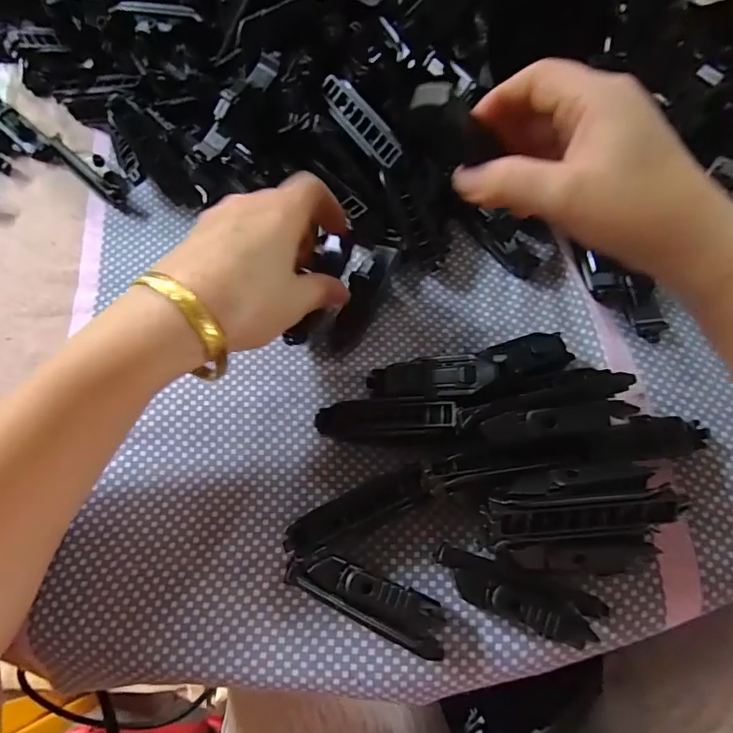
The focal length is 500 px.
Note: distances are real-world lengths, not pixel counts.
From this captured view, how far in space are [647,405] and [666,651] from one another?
16.9cm

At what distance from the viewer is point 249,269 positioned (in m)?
0.21

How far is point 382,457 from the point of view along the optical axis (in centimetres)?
27.4

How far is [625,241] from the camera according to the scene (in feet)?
0.67

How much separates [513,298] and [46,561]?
28.8cm

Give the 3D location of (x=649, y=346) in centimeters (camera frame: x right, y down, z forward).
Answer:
(16.6, -1.2, 29.3)

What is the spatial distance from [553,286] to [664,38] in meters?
0.21

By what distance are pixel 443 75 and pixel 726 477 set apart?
0.28 m

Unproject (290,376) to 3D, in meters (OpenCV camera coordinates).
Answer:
(-0.045, 0.006, 0.292)

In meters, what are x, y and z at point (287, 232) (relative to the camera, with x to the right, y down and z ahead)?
(-0.036, -0.061, 0.227)

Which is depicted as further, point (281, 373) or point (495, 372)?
point (281, 373)

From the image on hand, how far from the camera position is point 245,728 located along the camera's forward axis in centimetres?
31.7

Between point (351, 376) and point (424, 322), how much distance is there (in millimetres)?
57

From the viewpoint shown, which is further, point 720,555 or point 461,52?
point 461,52

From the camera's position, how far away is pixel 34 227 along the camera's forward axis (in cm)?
34.1

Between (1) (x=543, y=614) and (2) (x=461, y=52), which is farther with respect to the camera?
(2) (x=461, y=52)

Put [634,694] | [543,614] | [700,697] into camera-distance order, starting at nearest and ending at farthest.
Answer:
[543,614]
[700,697]
[634,694]

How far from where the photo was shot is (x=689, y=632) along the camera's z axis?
312 mm

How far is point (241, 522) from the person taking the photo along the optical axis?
26.5 centimetres

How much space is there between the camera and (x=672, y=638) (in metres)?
0.32

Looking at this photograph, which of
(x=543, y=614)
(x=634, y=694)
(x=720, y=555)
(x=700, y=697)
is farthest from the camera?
(x=634, y=694)

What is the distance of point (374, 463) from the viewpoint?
10.76 inches

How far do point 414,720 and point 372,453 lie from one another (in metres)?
0.21
